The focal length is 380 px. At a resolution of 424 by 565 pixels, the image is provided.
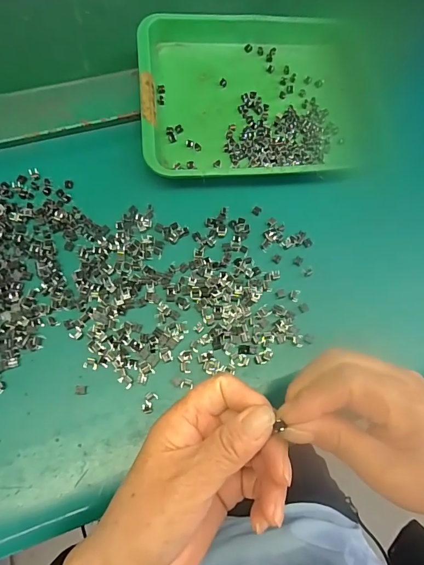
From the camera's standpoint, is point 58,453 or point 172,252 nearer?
point 58,453

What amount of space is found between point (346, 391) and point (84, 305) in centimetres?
19.0

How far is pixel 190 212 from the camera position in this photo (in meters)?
0.32

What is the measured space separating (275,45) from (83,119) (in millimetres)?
200

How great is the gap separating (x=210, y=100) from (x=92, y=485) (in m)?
0.33

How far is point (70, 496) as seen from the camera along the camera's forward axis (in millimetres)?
241

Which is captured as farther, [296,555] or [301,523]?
[301,523]

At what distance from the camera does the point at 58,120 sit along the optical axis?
336 millimetres

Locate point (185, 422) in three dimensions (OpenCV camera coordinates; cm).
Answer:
(-1.5, 7.9, 21.4)

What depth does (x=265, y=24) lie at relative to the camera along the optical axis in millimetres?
363

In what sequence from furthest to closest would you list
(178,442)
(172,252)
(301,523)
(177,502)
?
1. (301,523)
2. (172,252)
3. (178,442)
4. (177,502)

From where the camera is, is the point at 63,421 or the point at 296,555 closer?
the point at 63,421

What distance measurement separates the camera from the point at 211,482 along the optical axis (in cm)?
19.1

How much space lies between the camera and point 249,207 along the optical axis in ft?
1.06

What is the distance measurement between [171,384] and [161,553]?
0.10 m

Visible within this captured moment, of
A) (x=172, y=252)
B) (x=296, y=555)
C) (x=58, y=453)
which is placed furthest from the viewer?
(x=296, y=555)

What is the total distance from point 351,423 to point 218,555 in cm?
23.4

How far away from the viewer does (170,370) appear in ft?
0.89

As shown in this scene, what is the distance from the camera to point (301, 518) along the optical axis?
37.8cm

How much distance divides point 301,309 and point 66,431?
0.623 feet

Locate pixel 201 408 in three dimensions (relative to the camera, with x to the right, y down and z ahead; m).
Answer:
(-0.006, 0.072, 0.218)

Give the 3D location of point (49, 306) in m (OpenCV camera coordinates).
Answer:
(-0.121, 0.018, 0.280)

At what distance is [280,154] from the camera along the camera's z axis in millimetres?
340
